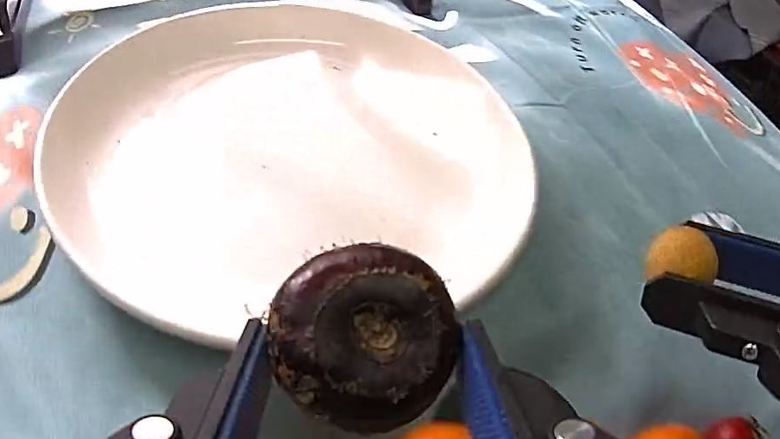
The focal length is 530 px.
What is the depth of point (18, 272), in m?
0.208
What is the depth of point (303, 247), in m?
0.243
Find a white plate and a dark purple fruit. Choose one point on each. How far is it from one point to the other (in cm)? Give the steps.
White plate: at (276, 159), depth ≈ 28.1 cm
Dark purple fruit: at (362, 335), depth ≈ 11.1 cm
Offset in the image plane ≈ 6.8 cm
Depth offset = 28.1 - 11.1 = 17.0 cm
Total distance = √(offset in the image plane² + depth offset²) = √(6.8² + 17.0²) = 18.3 cm
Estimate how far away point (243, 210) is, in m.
0.253
